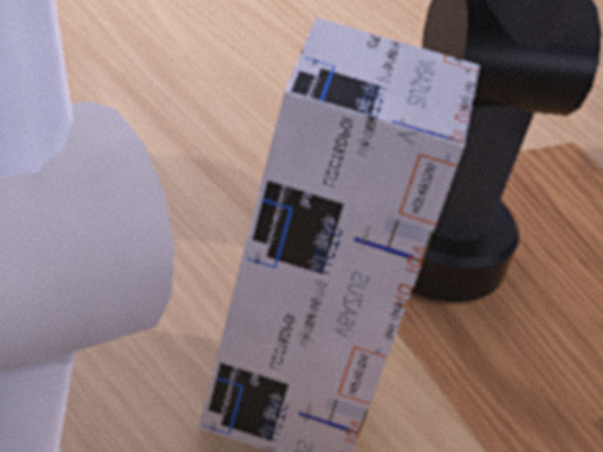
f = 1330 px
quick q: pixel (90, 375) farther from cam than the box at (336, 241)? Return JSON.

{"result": true}

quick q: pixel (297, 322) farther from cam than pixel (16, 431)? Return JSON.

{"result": true}

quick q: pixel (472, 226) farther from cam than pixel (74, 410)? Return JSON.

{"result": true}

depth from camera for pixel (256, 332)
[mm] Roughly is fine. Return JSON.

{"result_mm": 625}

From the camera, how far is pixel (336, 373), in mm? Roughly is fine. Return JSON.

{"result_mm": 629}

